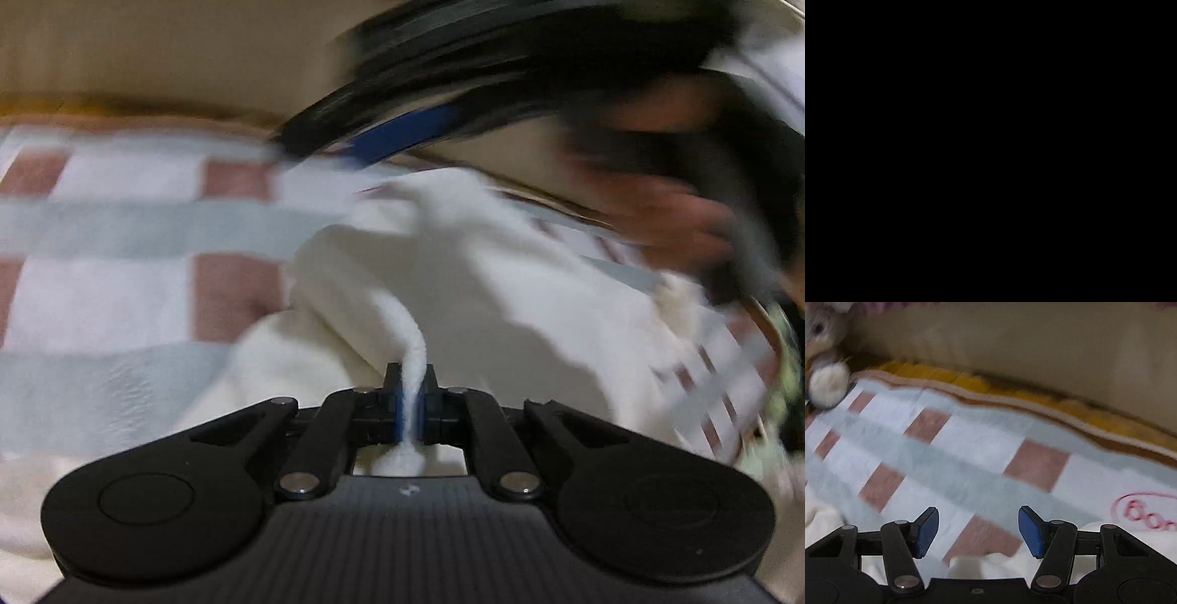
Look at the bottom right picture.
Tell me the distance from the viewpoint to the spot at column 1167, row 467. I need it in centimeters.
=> roughly 24.7 cm
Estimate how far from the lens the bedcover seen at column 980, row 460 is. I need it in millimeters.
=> roughly 321 mm
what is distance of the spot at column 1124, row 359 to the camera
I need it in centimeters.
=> roughly 26.5 cm
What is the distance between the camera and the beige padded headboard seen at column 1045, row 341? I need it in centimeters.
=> roughly 31.9 cm
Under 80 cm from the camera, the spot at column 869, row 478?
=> yes
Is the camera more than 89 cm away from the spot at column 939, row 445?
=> no
